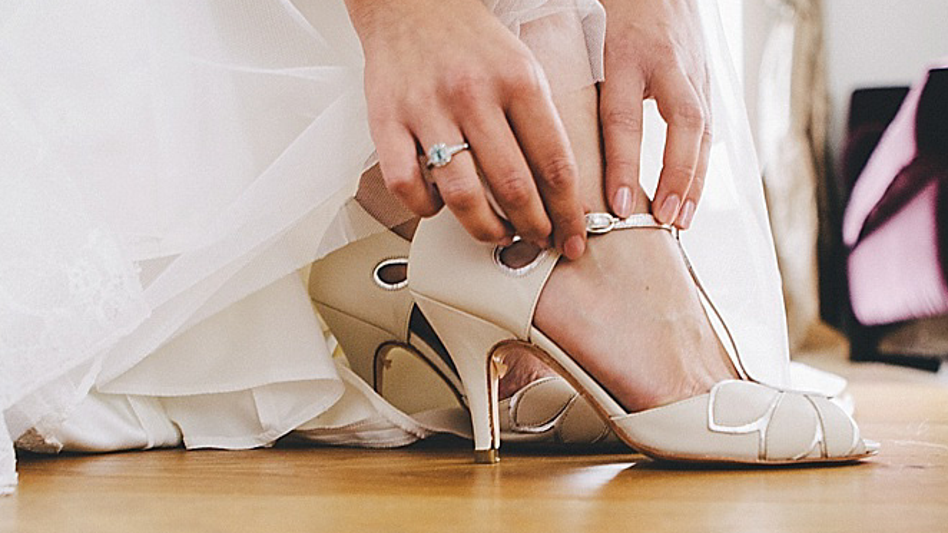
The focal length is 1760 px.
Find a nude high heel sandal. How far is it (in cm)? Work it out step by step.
Location: (655, 433)
Edges: (410, 274), (857, 459)
Span in the image = √((857 - 410)² + (459 - 274)²) = 484 px
Physical span ≈ 24.0 cm
Depth = focal length × physical span / span in the image = 1760 × 24.0 / 484 = 87.3 cm
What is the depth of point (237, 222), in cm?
90.6
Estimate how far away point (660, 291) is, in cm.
87.2
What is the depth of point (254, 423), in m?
0.994
